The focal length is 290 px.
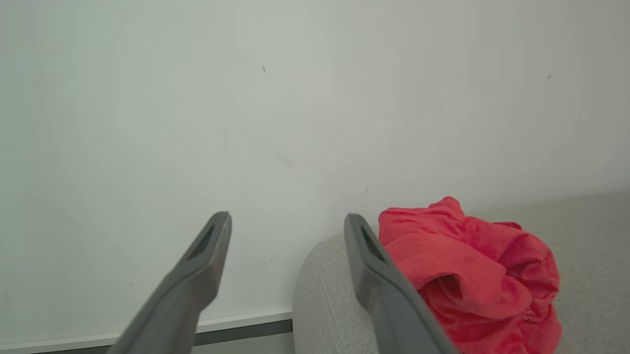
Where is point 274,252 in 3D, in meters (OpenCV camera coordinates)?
(-0.092, 0.166, 0.615)

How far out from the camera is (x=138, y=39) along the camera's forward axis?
0.451m

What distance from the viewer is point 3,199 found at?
1.541 feet

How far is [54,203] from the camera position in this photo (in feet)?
1.613

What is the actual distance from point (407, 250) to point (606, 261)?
0.806 ft

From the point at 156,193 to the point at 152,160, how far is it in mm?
66

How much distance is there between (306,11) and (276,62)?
92mm

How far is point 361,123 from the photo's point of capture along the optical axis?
22.24 inches

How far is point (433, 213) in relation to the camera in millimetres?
315

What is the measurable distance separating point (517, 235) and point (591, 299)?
0.106 metres

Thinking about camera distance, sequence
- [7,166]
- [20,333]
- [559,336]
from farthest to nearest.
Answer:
[20,333] → [7,166] → [559,336]

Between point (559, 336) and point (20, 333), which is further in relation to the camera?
point (20, 333)

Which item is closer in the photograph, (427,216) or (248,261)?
(427,216)

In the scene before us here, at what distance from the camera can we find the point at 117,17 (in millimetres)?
437

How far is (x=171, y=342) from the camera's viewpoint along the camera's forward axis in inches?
2.25

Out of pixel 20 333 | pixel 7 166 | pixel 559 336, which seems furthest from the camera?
pixel 20 333

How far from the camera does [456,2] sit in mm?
531

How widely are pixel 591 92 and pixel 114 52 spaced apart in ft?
3.030

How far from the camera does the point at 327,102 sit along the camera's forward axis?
1.773ft

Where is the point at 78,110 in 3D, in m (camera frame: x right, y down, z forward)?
(-0.403, -0.115, 0.460)

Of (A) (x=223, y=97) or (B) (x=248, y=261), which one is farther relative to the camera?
(B) (x=248, y=261)

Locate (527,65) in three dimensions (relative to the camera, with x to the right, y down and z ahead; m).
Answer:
(0.406, -0.213, 0.590)

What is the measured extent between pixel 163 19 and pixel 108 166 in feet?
0.886
